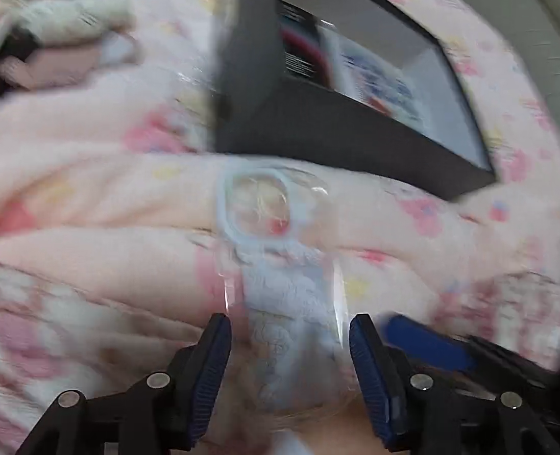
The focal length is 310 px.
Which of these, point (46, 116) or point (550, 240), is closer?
point (46, 116)

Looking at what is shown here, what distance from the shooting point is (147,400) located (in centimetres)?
6.7

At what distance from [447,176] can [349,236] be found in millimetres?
135

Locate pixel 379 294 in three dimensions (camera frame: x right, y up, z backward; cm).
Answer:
(7.1, -4.8, -21.5)

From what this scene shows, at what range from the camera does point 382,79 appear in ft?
1.115

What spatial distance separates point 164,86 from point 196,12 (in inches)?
5.39

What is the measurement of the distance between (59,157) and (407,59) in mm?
463

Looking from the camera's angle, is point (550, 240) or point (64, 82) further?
point (550, 240)

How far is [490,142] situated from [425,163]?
0.914ft

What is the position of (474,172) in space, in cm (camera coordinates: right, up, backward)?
(19.4, 5.7, -26.7)

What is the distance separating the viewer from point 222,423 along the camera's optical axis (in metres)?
0.130

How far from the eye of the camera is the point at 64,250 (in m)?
0.140

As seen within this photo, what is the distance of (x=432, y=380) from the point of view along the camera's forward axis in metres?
0.074

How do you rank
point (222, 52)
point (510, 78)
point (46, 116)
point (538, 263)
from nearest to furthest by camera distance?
1. point (46, 116)
2. point (222, 52)
3. point (538, 263)
4. point (510, 78)

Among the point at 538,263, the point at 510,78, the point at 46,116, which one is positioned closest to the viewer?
the point at 46,116

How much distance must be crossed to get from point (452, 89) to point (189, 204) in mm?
379

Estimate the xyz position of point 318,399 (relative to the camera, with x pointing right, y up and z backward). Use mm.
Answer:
(21, -94, -153)

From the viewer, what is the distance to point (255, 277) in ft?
0.562

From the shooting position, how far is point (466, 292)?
0.958 feet

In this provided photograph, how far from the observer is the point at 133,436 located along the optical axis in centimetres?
5.4

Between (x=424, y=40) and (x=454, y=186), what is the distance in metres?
0.238

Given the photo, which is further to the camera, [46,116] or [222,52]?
[222,52]

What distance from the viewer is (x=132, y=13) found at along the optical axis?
0.678 feet
